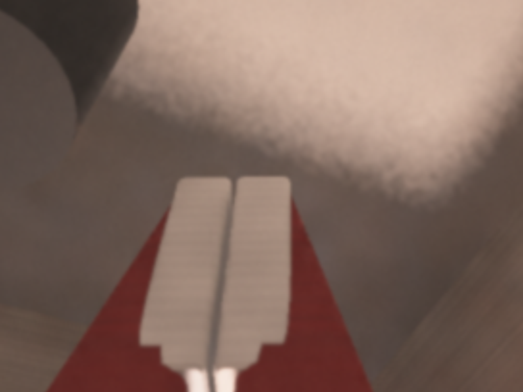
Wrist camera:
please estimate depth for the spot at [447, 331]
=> 169 mm
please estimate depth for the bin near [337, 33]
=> 123 mm
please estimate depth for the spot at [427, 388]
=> 171 mm
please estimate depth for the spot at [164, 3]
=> 118 mm
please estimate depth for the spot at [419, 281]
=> 172 mm
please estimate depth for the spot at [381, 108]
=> 135 mm
